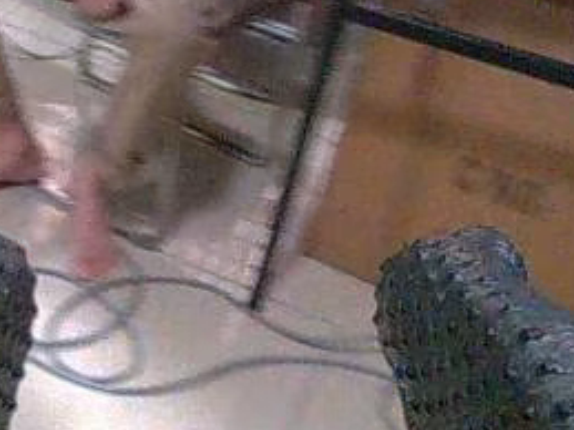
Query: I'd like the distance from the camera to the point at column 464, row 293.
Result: Approx. 9.0cm
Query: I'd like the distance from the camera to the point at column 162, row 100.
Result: Approx. 114.9cm
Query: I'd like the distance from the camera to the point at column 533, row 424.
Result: Approx. 7.4cm
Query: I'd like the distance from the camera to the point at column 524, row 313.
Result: Approx. 8.4cm
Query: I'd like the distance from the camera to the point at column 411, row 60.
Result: Approx. 123.2cm
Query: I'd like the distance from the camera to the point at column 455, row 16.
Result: Approx. 115.6cm
